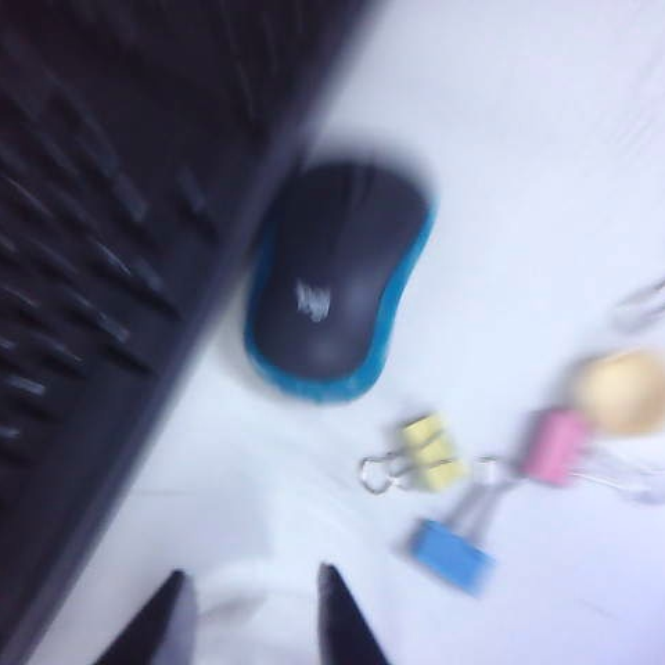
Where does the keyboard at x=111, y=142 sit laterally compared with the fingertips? 7.1 cm left
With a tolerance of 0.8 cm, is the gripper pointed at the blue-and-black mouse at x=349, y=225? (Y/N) N
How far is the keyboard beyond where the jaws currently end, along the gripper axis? 17.8 cm
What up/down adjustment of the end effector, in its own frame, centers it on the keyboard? 2.7 cm up
